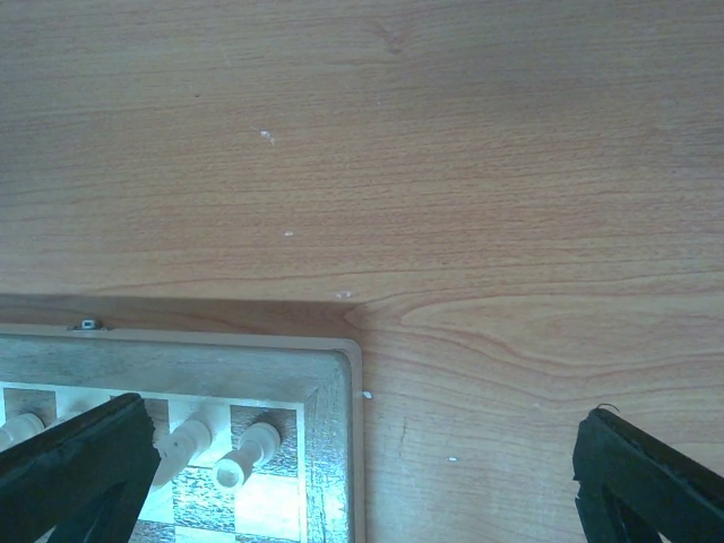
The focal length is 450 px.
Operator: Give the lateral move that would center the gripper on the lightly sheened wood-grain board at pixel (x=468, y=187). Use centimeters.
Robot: right: 4.2 cm
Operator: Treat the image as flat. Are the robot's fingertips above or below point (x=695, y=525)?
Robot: above
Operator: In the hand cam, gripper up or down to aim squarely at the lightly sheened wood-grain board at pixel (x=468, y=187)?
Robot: up
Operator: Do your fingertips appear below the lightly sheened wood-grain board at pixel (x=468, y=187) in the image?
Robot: yes
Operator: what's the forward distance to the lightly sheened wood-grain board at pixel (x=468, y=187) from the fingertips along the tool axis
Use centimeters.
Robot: 11.5 cm
